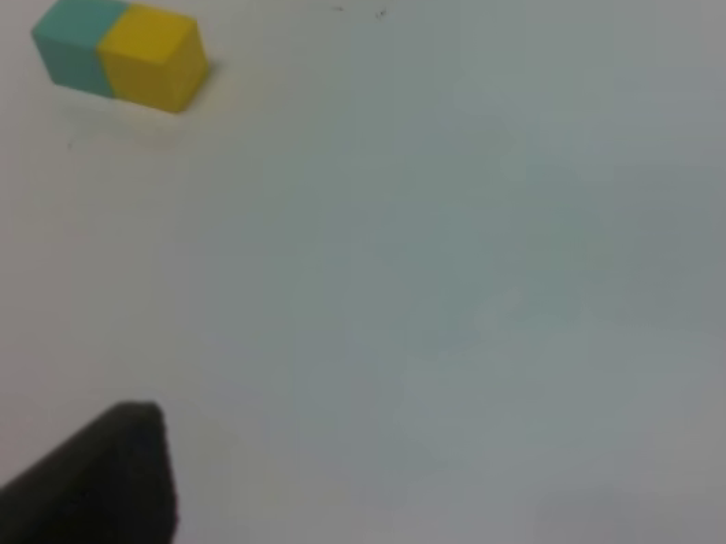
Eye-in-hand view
1. If the two vertical halves of the frame changed places, would the teal block at (69, 34) be found to the left of the centre line?
no
2. Relative to the teal block at (69, 34), is the camera's pointing error a leftward one?
no
